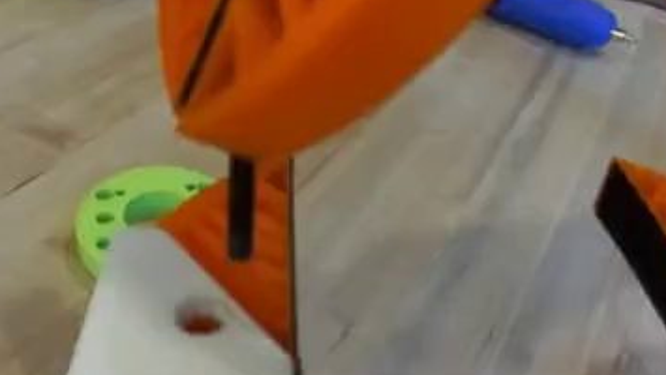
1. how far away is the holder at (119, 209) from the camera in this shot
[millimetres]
Roughly 376 millimetres.
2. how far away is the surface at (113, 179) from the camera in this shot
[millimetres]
Roughly 393 millimetres.
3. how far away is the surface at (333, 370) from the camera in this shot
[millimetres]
Roughly 343 millimetres.
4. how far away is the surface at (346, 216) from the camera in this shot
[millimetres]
Roughly 429 millimetres.
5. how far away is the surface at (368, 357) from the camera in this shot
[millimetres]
Roughly 352 millimetres.
